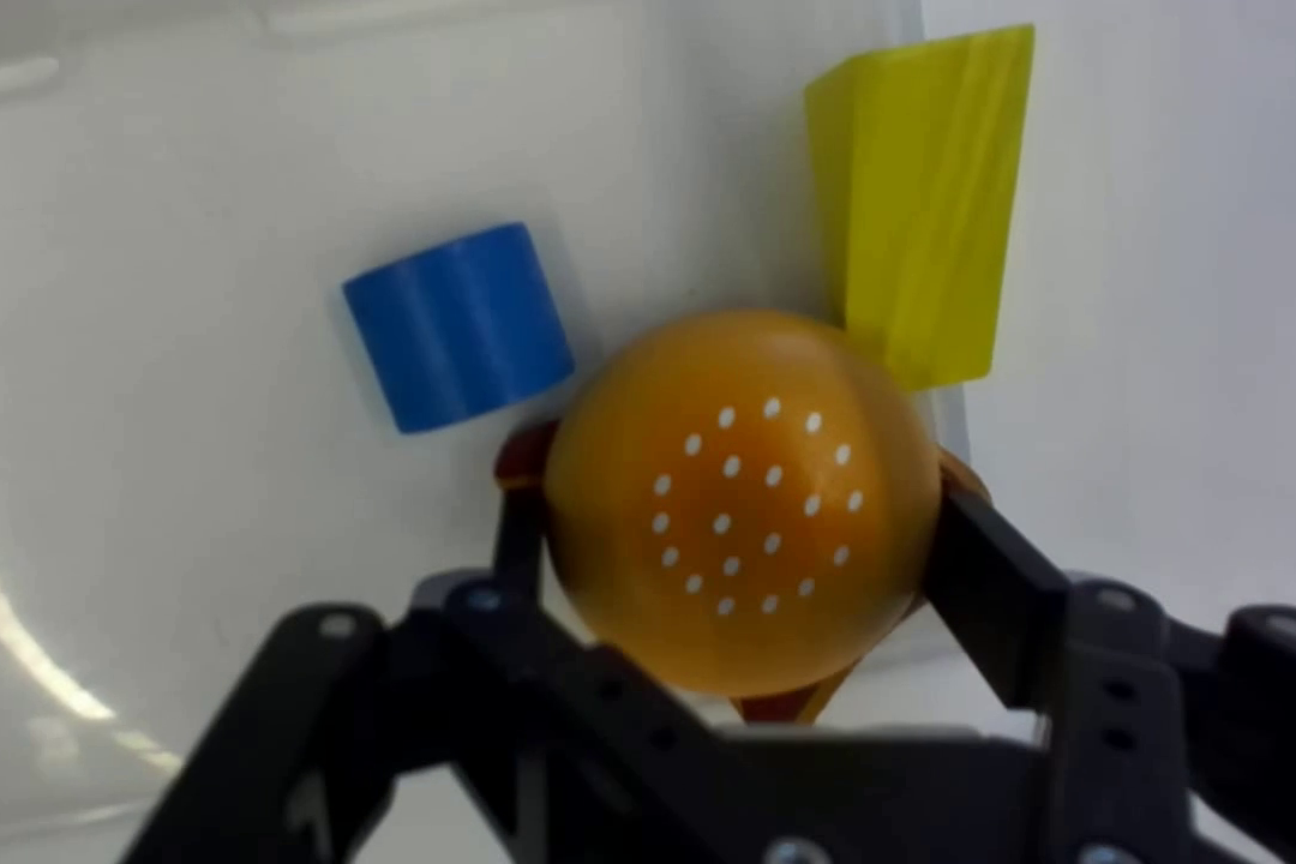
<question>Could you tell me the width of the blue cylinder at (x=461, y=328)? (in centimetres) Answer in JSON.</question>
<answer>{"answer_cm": 3}</answer>
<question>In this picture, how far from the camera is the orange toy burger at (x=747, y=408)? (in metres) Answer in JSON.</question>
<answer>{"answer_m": 0.14}</answer>
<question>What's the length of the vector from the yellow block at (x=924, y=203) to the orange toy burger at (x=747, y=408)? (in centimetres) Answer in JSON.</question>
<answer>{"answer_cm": 4}</answer>
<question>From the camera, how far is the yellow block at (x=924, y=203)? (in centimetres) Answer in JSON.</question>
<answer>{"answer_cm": 14}</answer>
